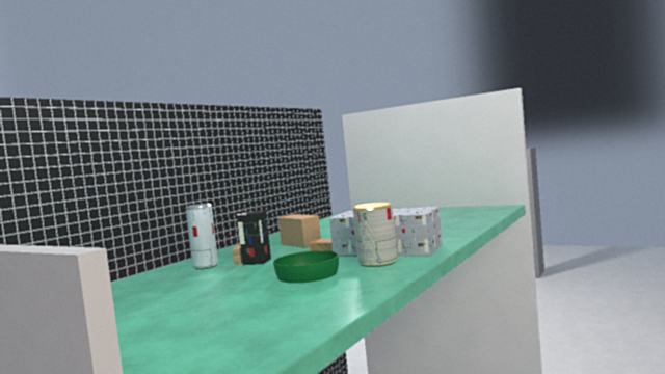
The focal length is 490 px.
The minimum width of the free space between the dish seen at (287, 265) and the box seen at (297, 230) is 20.1 cm.
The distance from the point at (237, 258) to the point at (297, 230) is 17.8 cm.
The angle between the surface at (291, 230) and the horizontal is 90°.
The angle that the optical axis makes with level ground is 4°.
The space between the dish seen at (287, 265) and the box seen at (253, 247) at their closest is 10.3 cm.
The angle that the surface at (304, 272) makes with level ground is 82°.
